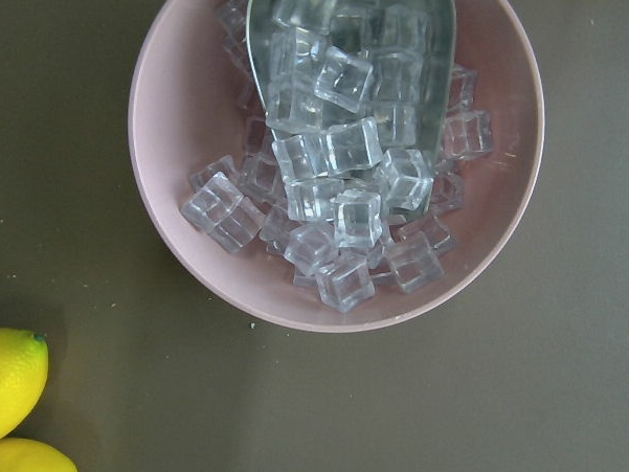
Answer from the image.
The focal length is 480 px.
* **which farther the metal scoop seen at column 350, row 48 vs the point at column 231, row 172:** the point at column 231, row 172
* **depth to the point at column 107, row 375:** 348 mm
* **the point at column 493, row 48 z-depth:** 245 mm
* **the point at column 467, row 95 camera depth:** 277 mm
* **camera depth of the point at column 582, row 397:** 333 mm
* **spatial distance the point at column 231, row 172 to the metal scoop seen at column 350, row 48:** 99 mm
* **the point at column 147, row 437 depth:** 350 mm
